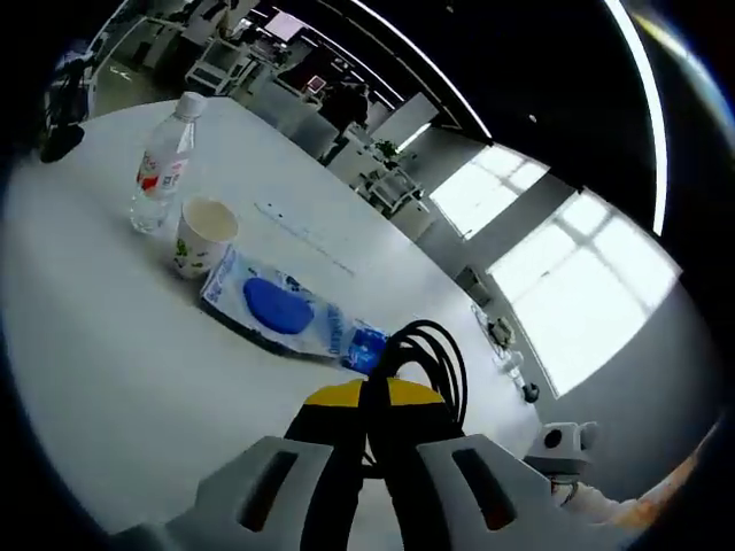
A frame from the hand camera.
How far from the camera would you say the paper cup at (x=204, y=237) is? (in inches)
7.6 in
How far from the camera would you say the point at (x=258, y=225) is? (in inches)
15.7 in
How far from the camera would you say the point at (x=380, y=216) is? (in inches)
42.7 in
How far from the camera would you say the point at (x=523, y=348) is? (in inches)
76.9 in
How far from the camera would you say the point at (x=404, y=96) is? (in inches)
190.8 in
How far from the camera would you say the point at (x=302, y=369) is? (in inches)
11.3 in
